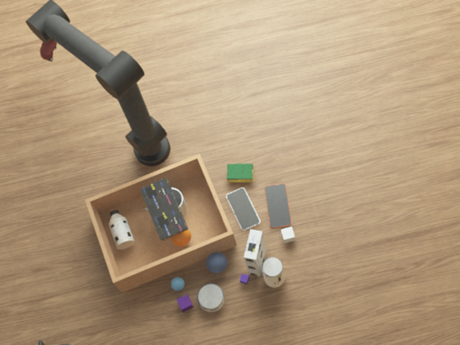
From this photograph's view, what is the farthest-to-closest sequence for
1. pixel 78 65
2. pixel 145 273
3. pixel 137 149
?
pixel 78 65, pixel 137 149, pixel 145 273

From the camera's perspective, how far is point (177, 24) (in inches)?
112.90

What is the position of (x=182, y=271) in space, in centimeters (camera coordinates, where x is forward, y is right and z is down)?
(248.5, -15.2, 31.9)

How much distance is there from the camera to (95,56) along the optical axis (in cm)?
221.4

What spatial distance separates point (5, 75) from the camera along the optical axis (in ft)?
9.370

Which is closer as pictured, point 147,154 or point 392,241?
point 392,241

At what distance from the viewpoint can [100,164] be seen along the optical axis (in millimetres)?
2668

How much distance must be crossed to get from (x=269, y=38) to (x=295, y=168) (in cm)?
52.7

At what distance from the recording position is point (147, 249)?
8.283ft

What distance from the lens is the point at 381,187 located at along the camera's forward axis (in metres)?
2.528

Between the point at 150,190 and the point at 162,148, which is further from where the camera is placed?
the point at 162,148

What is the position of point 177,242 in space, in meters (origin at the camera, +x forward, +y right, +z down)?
(2.470, -0.170, 0.225)

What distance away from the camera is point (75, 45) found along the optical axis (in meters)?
2.286

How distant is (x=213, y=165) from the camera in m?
2.622

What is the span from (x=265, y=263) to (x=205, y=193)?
370 mm

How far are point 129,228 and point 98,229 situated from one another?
11.6cm

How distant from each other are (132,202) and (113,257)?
0.206 meters

